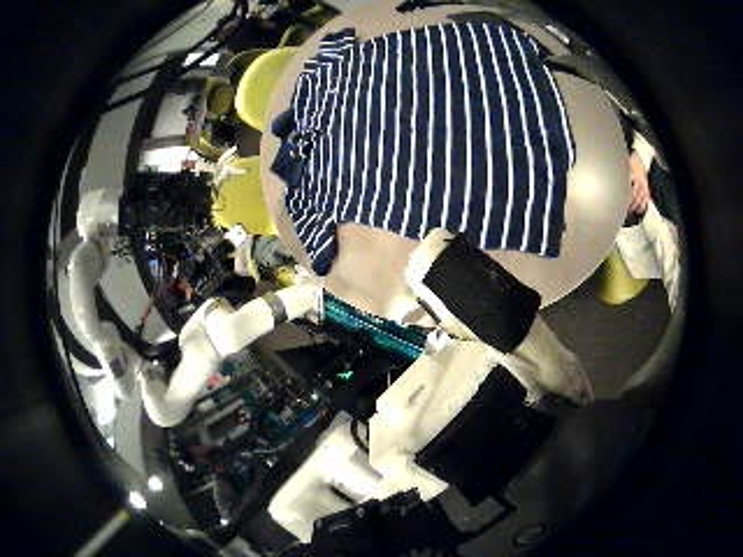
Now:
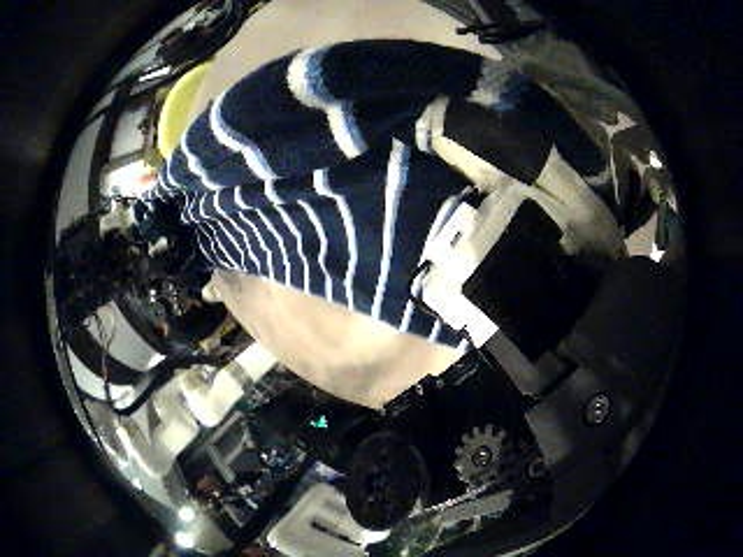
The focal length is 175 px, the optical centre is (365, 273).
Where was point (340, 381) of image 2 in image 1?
[397, 289]
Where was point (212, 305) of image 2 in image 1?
[242, 277]
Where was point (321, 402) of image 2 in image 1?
[354, 352]
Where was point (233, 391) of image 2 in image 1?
[263, 320]
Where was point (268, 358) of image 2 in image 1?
[307, 299]
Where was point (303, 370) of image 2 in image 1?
[354, 289]
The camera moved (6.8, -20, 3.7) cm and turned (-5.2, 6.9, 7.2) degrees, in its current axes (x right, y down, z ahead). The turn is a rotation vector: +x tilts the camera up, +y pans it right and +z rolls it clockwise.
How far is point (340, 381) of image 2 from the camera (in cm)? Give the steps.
In image 1: (397, 289)
Lens distortion: too large to triangulate
Depth ≈ 28.1 cm
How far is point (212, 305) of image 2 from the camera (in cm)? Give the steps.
In image 1: (242, 277)
Lens distortion: too large to triangulate
Depth ≈ 118.5 cm
